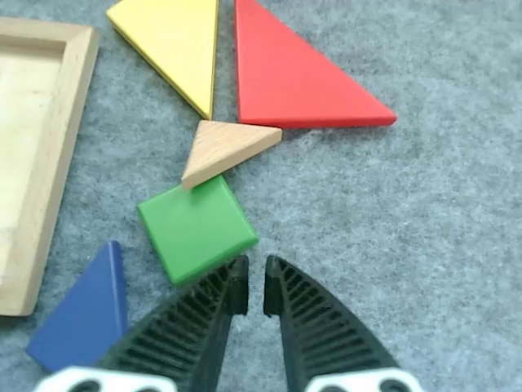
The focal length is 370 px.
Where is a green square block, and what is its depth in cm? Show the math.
Location: (198, 228)
Opposite edges: (154, 247), (239, 205)
Size in pixels = √((239 - 154)² + (247 - 205)²) = 95 px
Actual size ≈ 3.5 cm
Distance = focal length × actual size / size in pixels = 370 × 3.5 / 95 = 13.6 cm
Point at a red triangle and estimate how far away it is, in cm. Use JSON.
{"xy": [290, 87], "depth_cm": 15.9}
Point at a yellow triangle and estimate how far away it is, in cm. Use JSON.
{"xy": [173, 33], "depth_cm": 16.2}
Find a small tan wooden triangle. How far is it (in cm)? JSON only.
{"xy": [222, 144], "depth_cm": 14.6}
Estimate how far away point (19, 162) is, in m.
0.15
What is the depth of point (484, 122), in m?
0.17
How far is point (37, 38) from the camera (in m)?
0.16
